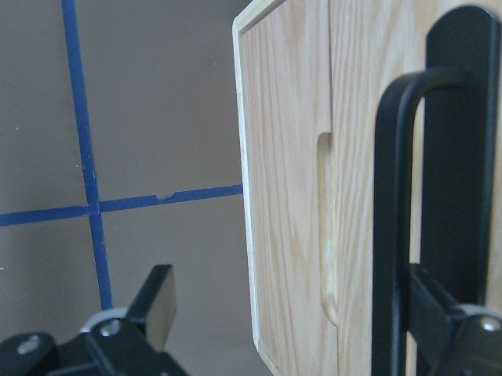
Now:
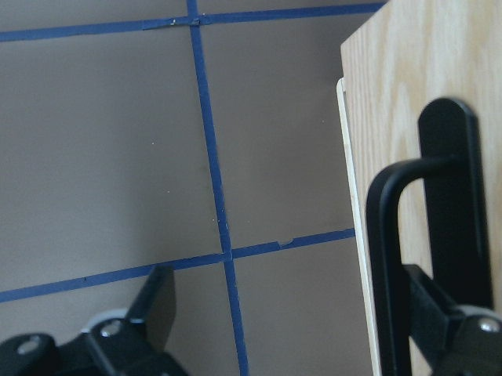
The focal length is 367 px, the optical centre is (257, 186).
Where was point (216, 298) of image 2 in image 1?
[78, 256]
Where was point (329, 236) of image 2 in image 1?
[215, 193]
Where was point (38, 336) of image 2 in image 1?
on the gripper
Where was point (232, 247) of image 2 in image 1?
[100, 199]
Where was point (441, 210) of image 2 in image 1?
moved
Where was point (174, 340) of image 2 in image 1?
[25, 303]
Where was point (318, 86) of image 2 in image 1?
[212, 22]
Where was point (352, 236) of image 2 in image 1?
[239, 192]
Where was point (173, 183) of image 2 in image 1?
[25, 119]
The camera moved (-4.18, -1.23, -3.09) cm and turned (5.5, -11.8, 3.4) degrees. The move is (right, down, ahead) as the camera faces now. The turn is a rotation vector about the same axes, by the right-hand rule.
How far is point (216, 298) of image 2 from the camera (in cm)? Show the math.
Match in image 1: (78, 256)
Lens distortion: small
Corrected for the turn = (78, 256) rotated by (-5.5, 11.8, -3.4) degrees = (166, 295)
Parallax in x = 166 - 216 = -50 px
Pixels from centre = 166 - 257 = -91 px
Depth = (focal length * move right - pixels from centre * move ahead) / parallax = (367 * (-4.18) - (-91) * (-3.09)) / (-50) = (-1534.06 - 281.19) / (-50) = -1815.25 / (-50) = 36.3 cm
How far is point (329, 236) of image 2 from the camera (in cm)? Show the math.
Match in image 1: (215, 193)
Lens distortion: small
Corrected for the turn = (215, 193) rotated by (-5.5, 11.8, -3.4) degrees = (292, 229)
Parallax in x = 292 - 329 = -37 px
Pixels from centre = 292 - 257 = 35 px
Depth = (focal length * move right - pixels from centre * move ahead) / parallax = (367 * (-4.18) - 35 * (-3.09)) / (-37) = (-1534.06 - (-108.15)) / (-37) = -1425.91 / (-37) = 38.5 cm
